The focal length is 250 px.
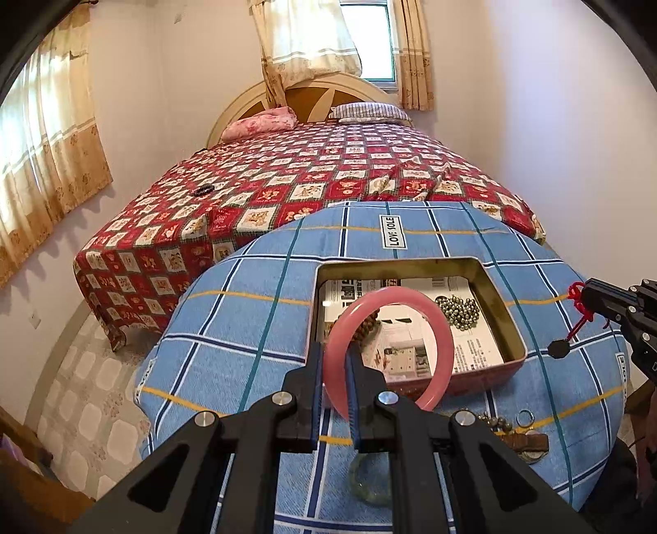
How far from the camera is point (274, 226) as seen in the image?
0.503 meters

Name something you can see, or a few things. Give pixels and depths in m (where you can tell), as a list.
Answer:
- dark pendant (557, 349)
- pink tin box (498, 324): 0.228 m
- small ring (524, 419)
- pink bangle (439, 325)

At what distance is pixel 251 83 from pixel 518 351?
2.566 metres

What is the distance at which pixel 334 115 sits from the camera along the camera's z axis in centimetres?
164.1

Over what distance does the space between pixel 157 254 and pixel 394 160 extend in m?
0.802

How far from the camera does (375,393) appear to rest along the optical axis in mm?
83

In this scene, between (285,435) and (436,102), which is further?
(436,102)

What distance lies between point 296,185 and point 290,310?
0.422 metres

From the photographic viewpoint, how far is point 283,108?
1.761 metres

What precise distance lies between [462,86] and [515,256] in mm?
2360

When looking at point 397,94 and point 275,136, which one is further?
point 397,94

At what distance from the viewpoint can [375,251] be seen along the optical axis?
1.194 feet

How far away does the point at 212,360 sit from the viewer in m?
0.240

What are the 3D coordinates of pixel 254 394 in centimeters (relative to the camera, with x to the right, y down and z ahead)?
(-7.1, 10.5, 21.4)

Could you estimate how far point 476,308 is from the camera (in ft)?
0.840

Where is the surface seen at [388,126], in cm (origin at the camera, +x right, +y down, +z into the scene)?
(40.9, -110.6, 150.5)

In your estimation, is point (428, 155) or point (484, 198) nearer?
point (484, 198)

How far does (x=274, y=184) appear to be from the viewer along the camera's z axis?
630mm
